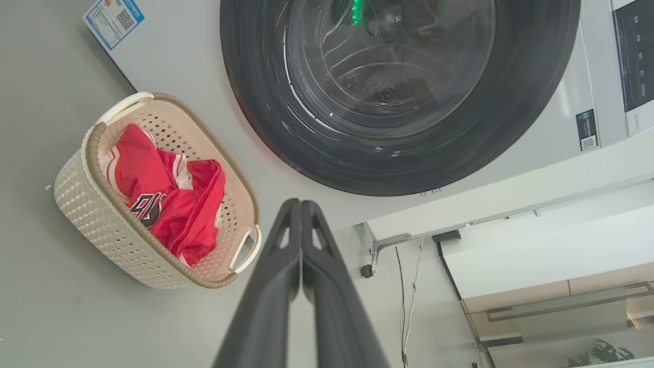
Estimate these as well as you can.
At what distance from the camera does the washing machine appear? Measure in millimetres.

507mm

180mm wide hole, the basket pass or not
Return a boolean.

false

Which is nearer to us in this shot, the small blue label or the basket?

the basket

